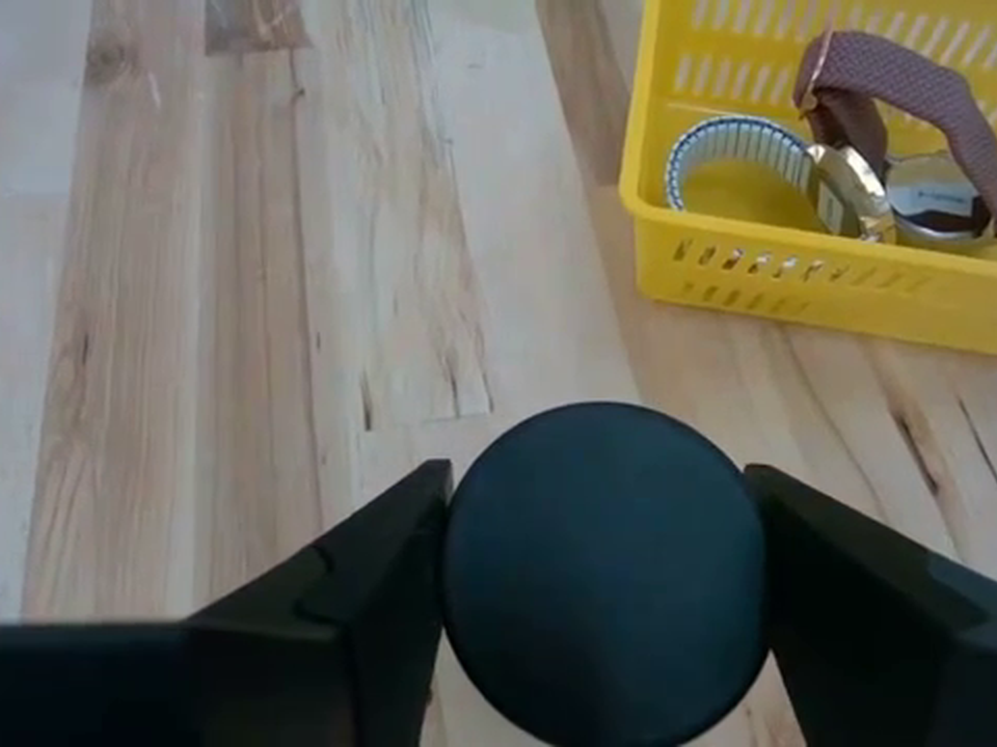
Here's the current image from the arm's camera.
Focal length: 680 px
### how much further does the gripper need to advance to be level with the brown strap
about 117 millimeters

### How should I move, left or right, to get my gripper in line with the brown strap?
right

### Along the tool's up/down axis, how far is the brown strap from the gripper's pointing line?
up by 71 millimeters

